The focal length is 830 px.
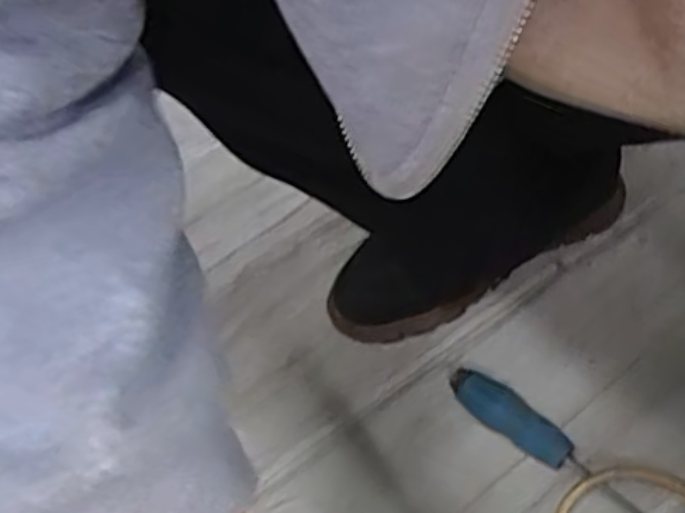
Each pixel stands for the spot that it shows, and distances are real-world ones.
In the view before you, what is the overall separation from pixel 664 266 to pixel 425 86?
460 mm

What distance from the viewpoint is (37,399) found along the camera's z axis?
0.26 metres

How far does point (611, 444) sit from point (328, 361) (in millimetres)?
217

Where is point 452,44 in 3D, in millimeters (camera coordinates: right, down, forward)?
(29, -55, 217)

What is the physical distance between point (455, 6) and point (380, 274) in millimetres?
445

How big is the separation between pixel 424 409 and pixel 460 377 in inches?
1.66

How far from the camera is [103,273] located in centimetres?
26.6

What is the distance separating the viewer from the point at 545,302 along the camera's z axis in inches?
24.76

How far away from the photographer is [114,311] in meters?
0.27

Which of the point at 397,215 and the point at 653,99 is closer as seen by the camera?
the point at 653,99

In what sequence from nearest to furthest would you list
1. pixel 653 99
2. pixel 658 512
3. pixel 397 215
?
pixel 653 99 → pixel 658 512 → pixel 397 215

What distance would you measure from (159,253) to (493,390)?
1.088ft

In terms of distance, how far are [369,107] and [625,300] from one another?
0.44m

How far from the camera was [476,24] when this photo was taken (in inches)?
8.47

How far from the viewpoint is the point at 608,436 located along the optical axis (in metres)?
0.55

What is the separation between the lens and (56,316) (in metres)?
0.26

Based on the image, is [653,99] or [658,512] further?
[658,512]

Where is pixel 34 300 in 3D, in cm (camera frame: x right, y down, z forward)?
(-9.0, 1.3, 26.3)

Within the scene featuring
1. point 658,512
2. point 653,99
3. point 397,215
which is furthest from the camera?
point 397,215

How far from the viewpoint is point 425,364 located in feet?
2.03

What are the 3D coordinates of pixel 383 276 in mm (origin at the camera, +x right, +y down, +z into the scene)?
(34, 16, 648)

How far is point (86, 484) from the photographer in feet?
0.82
